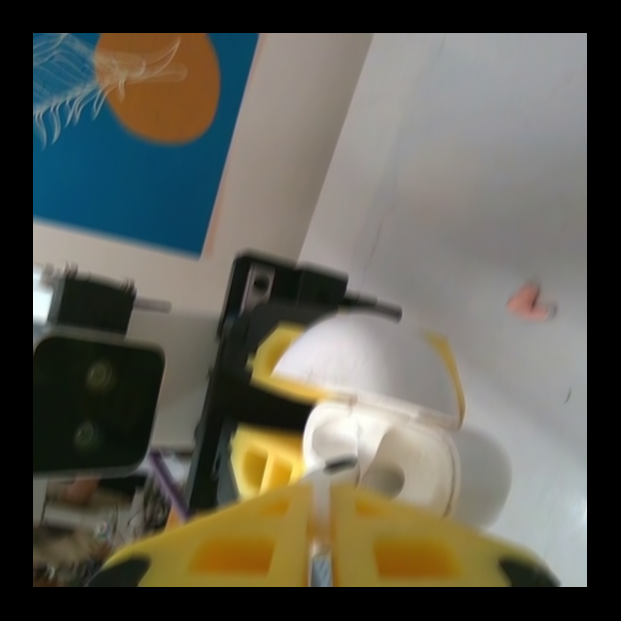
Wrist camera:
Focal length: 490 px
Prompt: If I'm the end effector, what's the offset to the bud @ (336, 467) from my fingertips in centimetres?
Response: Right 0.3 cm; up 0.1 cm; forward 0.9 cm.

